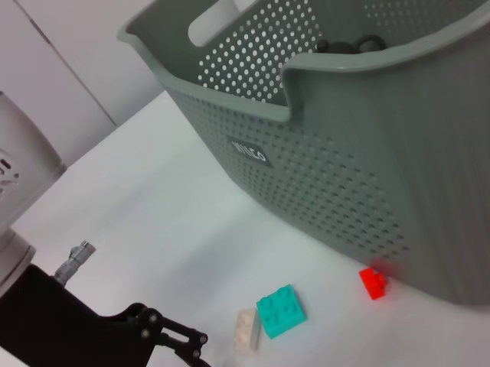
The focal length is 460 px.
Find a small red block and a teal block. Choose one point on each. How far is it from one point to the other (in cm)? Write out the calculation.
Small red block: pixel (375, 282), depth ≈ 32.6 cm
Teal block: pixel (281, 313), depth ≈ 35.0 cm
Offset in the image plane ≈ 7.0 cm
Depth offset = 35.0 - 32.6 = 2.4 cm
Distance = √(offset in the image plane² + depth offset²) = √(7.0² + 2.4²) = 7.4 cm
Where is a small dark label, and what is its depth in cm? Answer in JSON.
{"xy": [250, 151], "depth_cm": 34.2}
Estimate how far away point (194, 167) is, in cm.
58.5
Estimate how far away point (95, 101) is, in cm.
83.0
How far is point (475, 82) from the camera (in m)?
0.174
